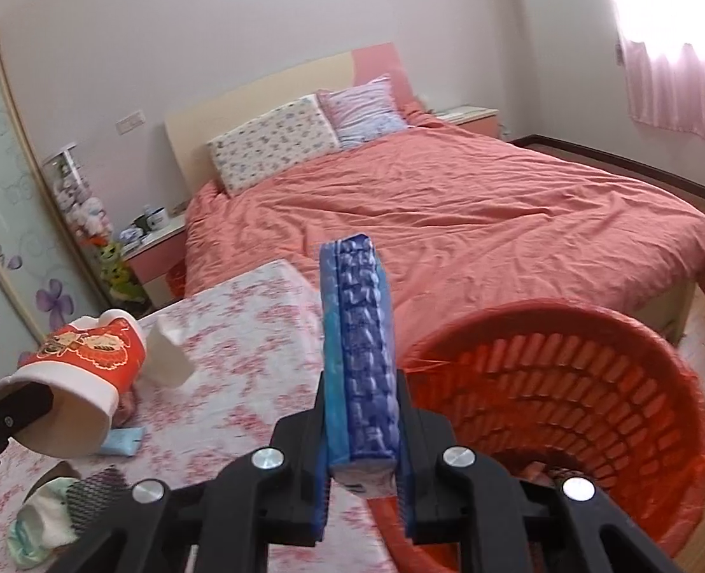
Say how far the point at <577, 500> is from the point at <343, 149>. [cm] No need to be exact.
217
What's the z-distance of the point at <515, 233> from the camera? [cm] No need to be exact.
93
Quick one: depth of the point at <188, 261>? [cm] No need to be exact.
154
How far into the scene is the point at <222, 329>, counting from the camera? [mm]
455
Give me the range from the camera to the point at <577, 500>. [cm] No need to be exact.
6
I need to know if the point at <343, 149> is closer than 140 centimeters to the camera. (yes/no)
no
